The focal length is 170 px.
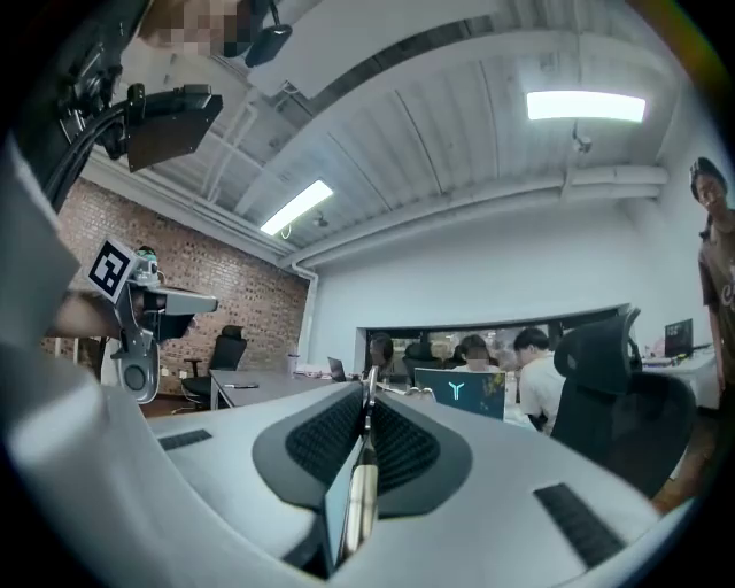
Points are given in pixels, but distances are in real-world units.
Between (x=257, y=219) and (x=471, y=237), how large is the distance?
282.4cm

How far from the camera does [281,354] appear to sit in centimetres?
242.2

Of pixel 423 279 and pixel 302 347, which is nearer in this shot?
pixel 423 279

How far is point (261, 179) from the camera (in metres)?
1.309

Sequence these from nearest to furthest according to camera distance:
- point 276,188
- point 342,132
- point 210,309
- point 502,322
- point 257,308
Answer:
point 210,309 < point 342,132 < point 502,322 < point 276,188 < point 257,308

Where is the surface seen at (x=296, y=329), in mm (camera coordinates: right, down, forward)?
(-1172, 605, 2704)

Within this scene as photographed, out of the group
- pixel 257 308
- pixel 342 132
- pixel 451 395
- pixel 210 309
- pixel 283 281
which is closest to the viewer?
pixel 210 309

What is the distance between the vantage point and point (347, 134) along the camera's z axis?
1172 mm

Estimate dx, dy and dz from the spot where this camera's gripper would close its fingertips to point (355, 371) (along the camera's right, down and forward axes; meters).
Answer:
(-0.149, 0.945, 1.956)

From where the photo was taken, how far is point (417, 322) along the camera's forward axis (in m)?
1.865

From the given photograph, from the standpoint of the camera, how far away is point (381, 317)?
2.108 meters

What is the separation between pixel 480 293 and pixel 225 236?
3182 millimetres

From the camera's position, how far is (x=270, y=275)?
2.470 m

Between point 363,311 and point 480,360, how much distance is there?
59.31 inches

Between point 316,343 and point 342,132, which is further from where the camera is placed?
point 316,343

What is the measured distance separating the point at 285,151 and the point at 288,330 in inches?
93.64

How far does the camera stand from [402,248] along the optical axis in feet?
7.213

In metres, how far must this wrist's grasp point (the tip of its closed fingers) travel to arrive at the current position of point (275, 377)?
1.447

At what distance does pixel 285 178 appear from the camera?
62.40 inches

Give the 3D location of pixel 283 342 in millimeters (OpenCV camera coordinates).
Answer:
(-1314, 782, 2469)

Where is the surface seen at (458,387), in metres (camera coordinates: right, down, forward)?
(0.327, 0.342, 0.534)

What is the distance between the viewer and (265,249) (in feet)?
7.833

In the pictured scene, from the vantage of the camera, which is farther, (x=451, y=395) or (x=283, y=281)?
(x=283, y=281)

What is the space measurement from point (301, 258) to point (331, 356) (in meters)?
1.446

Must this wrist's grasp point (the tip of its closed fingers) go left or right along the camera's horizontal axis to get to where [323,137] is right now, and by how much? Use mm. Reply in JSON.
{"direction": "left", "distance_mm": 381}

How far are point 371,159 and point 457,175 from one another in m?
0.880

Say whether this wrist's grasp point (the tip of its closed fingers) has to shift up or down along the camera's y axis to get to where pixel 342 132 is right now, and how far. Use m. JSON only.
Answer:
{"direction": "up", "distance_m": 1.413}
